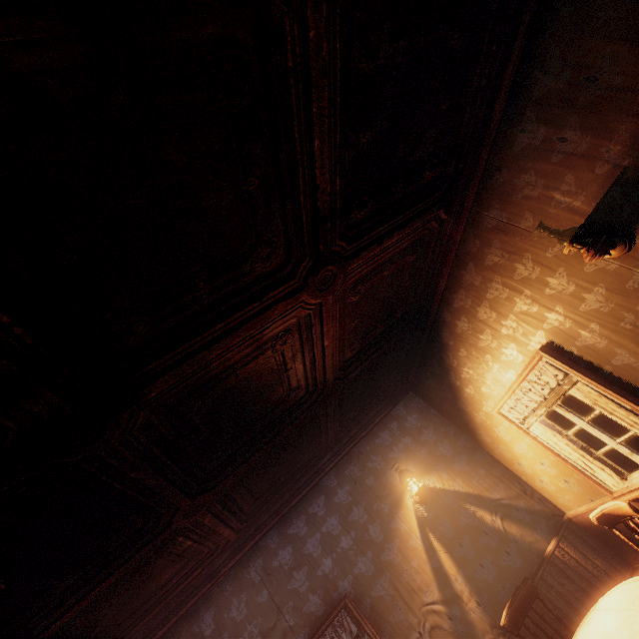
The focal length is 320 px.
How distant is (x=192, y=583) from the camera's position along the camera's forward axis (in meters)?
4.39

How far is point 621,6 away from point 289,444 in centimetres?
473

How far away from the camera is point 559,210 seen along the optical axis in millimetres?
2867

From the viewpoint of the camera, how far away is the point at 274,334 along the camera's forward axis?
2.60 metres

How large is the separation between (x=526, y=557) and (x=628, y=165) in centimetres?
505

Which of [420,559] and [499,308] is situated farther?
[420,559]

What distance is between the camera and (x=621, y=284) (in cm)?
281

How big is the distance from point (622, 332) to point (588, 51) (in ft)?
7.72

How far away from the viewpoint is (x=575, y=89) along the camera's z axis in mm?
2389

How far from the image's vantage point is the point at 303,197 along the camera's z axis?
2020mm

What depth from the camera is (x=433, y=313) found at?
4609mm

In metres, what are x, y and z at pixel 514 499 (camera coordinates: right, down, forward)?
(3.06, 2.83, 5.02)

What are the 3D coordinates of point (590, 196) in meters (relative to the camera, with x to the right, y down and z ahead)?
(2.25, -1.02, 2.65)

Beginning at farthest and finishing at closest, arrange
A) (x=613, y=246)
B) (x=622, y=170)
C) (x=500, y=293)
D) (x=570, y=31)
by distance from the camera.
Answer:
(x=500, y=293) > (x=613, y=246) > (x=622, y=170) > (x=570, y=31)

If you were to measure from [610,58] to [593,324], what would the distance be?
2.20 metres

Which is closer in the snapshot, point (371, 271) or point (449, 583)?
point (371, 271)

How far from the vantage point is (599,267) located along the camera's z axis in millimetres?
2867

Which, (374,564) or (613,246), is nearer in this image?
(613,246)

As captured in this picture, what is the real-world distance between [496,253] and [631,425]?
7.48ft

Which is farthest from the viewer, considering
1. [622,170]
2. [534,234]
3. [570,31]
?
[534,234]

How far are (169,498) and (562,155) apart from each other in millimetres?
4476

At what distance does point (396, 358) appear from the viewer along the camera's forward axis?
5234 mm

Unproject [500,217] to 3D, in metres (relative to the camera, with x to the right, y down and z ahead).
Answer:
(1.86, -1.05, 3.29)
